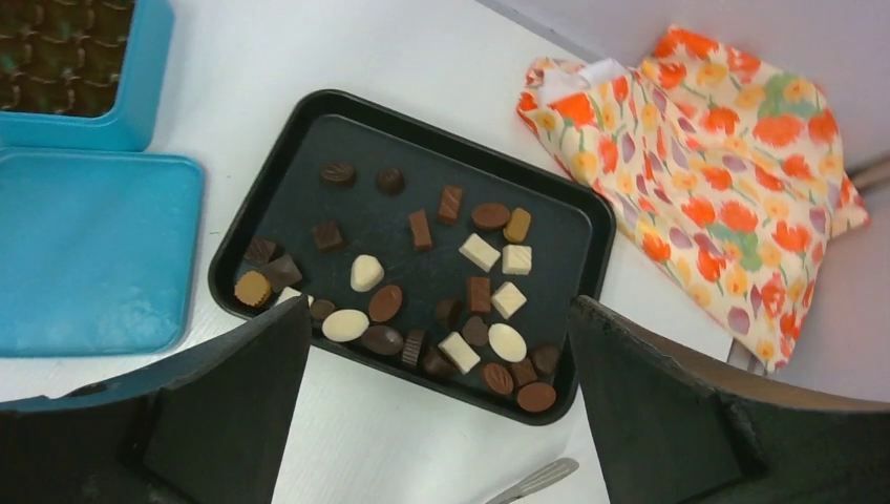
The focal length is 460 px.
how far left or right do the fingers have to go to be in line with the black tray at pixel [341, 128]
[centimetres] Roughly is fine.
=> Looks like 10 cm to the left.
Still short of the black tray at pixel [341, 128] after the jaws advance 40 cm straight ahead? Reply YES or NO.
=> NO
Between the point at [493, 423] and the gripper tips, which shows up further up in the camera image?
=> In the camera image, the gripper tips appear further up.
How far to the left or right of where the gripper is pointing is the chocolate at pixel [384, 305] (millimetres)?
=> Maybe 51 mm to the left.
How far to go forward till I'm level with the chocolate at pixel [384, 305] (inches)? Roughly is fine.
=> Looks like 6 in.
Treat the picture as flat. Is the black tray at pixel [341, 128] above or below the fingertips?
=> In the picture, the black tray at pixel [341, 128] is above the fingertips.
